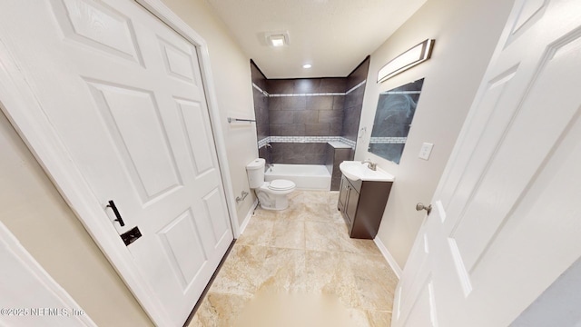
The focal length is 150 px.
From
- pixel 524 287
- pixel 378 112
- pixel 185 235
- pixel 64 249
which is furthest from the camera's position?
pixel 378 112

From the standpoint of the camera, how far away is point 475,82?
0.85m

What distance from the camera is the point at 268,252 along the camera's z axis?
1.62m

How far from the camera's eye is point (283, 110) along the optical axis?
3113 mm

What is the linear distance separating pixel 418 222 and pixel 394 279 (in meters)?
0.60

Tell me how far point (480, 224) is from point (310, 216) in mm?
1828

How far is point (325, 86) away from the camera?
9.72 feet

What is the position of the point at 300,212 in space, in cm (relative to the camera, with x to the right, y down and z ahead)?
(14, 72, 225)

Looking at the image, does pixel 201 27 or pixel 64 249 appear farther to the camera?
pixel 201 27

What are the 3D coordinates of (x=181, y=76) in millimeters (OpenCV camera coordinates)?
(-750, -595, 1035)

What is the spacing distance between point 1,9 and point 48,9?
0.38ft

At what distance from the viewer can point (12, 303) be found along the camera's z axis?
0.42 meters

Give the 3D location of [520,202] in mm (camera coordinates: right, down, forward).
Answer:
(521, 87, 342)

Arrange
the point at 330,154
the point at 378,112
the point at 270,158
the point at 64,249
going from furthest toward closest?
the point at 270,158
the point at 330,154
the point at 378,112
the point at 64,249

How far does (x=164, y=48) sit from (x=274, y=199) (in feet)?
6.23

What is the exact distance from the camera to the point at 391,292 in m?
1.27

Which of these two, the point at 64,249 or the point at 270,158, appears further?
the point at 270,158

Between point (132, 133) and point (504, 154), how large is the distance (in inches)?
55.7

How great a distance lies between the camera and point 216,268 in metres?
1.43

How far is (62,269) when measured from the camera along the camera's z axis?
1.76 feet

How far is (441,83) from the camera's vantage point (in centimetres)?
105

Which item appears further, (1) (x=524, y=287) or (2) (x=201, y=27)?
(2) (x=201, y=27)

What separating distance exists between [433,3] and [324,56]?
118 centimetres
